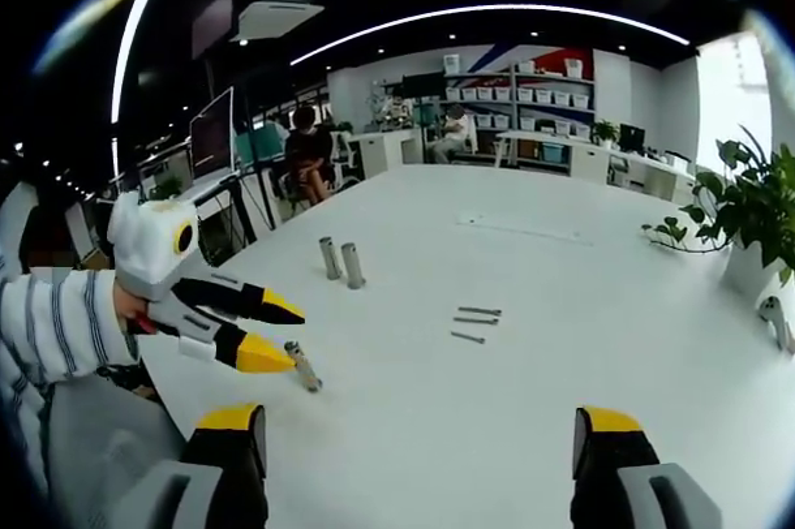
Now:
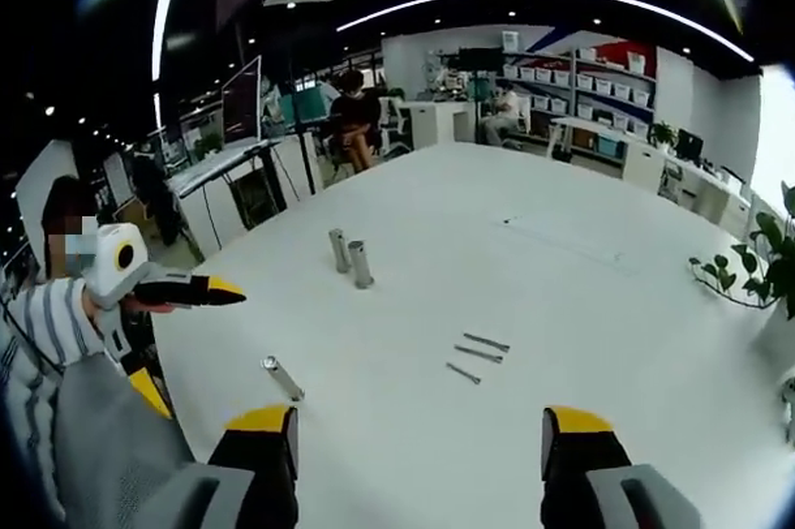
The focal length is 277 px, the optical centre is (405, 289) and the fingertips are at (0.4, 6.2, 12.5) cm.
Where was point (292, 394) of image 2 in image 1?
[310, 383]
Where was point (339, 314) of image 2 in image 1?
[340, 311]
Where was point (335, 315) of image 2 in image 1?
[336, 313]
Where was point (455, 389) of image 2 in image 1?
[463, 350]
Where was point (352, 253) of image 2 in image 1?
[345, 255]
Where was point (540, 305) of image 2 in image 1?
[518, 278]
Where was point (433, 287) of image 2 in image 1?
[421, 278]
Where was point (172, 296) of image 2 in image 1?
[202, 294]
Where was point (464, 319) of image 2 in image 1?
[454, 296]
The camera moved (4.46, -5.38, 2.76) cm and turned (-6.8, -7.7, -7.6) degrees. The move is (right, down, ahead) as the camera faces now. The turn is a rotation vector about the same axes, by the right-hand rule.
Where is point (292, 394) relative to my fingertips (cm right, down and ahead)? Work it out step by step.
Match in image 1: (310, 383)
Lens distortion: too large to triangulate
Depth by eye ≈ 24.3 cm
Right of the camera ≈ -11.2 cm
Down from the camera ≈ 10.4 cm
From the fingertips = (right, down, depth) − fingertips = (-11.2, 10.4, 24.3) − (0.4, 6.2, 12.5) = (-11.6, 4.2, 11.8) cm
Between the fingers? no
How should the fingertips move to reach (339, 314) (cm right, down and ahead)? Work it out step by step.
Match in image 1: (340, 311)
Lens distortion: small
With the camera's turn undone = (340, 311) rotated by (6.8, 7.7, 7.6) degrees = (378, 272)
Shift in y = 272 − 314 = -42 px
Pixels from centre = 272 − 289 = -17 px
Depth = (focal length × move down − pixels from centre × move ahead) / shift = (277 × (-5.38) − (-17) × 2.76) / (-42) = (-1490.26 − (-46.92)) / (-42) = -1443.34 / (-42) = 34.4 cm
Right of the camera ≈ -8.4 cm
Down from the camera ≈ 3.2 cm
From the fingertips = (right, down, depth) − fingertips = (-8.4, 3.2, 34.4) − (0.4, 6.2, 12.5) = (-8.8, -3.0, 21.9) cm
Between the fingers? no
